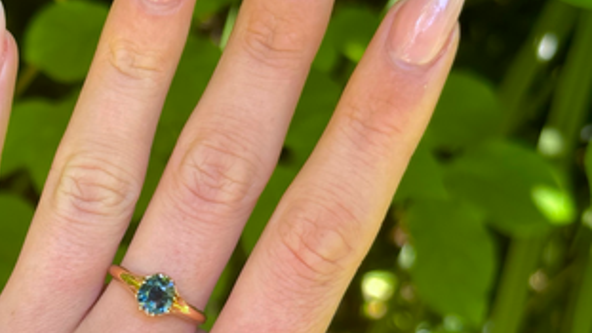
What's the distance from my viewpoint to the point at column 98, row 174? 23.5 cm
What distance is the gold ring from the camera at? 22.9 cm
Say the depth of the point at column 461, row 219. 25.2 cm
distance from camera to the point at column 259, row 2? 22.5 cm
How far does the camera sit from the point at column 80, row 177? 23.5 cm
